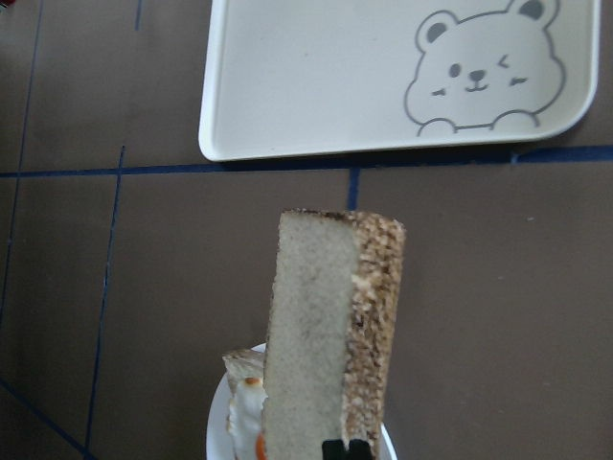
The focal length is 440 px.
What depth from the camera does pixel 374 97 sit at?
37.4 cm

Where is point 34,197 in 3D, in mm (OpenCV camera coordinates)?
(-529, -59, 854)

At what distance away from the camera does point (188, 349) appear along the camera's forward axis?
0.492 metres

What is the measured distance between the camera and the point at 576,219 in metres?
0.269

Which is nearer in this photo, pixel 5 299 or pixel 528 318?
pixel 528 318

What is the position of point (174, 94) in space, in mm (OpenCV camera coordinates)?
(-172, -174, 574)

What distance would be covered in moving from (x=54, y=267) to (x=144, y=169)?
11.84 inches

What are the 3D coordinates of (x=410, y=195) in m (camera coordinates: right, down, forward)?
(0.079, -0.026, 0.341)

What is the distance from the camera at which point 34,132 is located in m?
0.892

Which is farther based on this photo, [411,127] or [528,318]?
[411,127]

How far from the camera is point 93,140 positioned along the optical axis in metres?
0.717

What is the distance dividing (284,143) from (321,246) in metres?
0.308

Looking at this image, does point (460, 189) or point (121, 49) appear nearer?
point (460, 189)

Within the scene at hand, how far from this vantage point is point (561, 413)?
0.856ft

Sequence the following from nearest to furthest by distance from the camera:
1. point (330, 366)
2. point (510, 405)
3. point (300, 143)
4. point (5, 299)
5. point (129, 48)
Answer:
1. point (330, 366)
2. point (510, 405)
3. point (300, 143)
4. point (129, 48)
5. point (5, 299)

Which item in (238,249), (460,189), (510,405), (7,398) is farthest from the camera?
(7,398)

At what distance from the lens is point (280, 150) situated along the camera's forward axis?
1.435 ft

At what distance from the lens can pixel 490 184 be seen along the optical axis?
304mm

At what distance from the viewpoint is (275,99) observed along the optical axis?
45.2 centimetres

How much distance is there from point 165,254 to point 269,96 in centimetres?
23.2

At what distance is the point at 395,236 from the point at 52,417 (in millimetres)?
753

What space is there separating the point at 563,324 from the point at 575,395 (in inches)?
1.60

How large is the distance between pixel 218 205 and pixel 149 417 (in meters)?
0.266
